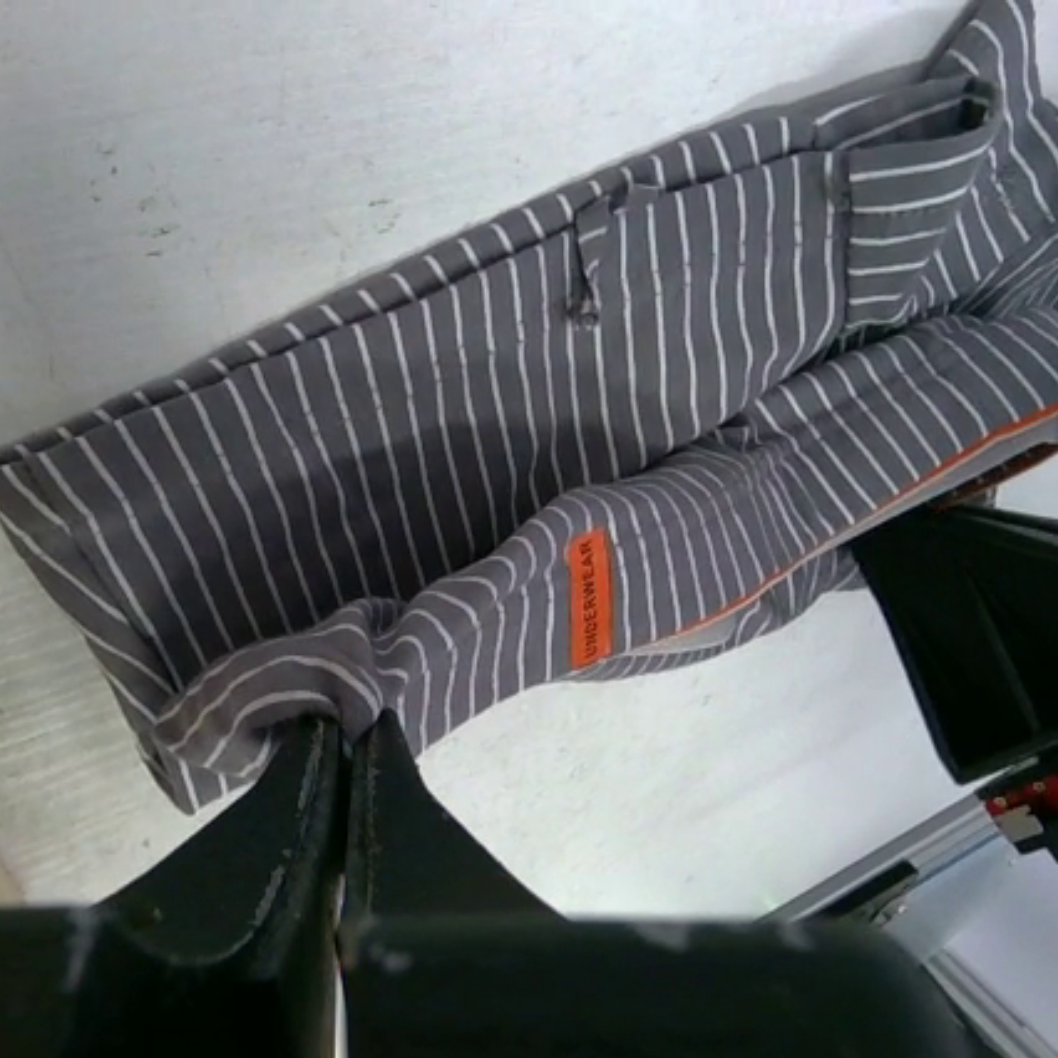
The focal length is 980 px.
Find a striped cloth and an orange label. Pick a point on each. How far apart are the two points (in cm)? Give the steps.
Striped cloth: pixel (582, 445), depth ≈ 21.1 cm
Orange label: pixel (587, 552), depth ≈ 19.6 cm
Gap across the image ≈ 2.4 cm
Depth gap = 21.1 - 19.6 = 1.5 cm
Straight-line distance = sqrt(gap across the image^2 + depth gap^2) = sqrt(2.4^2 + 1.5^2) = 2.8 cm
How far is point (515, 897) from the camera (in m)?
0.08
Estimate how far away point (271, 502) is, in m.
0.18
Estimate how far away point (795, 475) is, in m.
0.23
